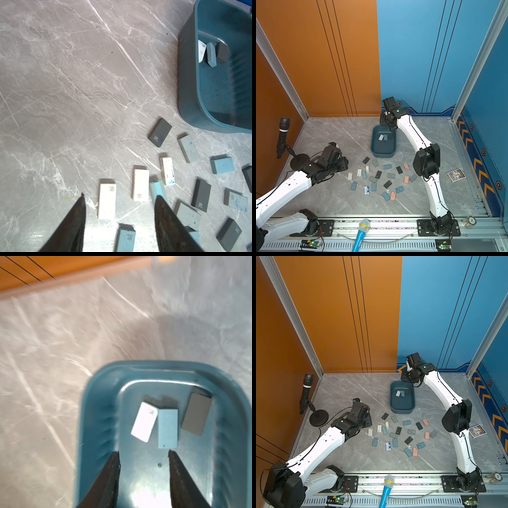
fingertip-to-storage box located at [97, 421] lateral offset: left: 0.059 meters
lens-to-storage box located at [97, 421] distance: 0.176 meters
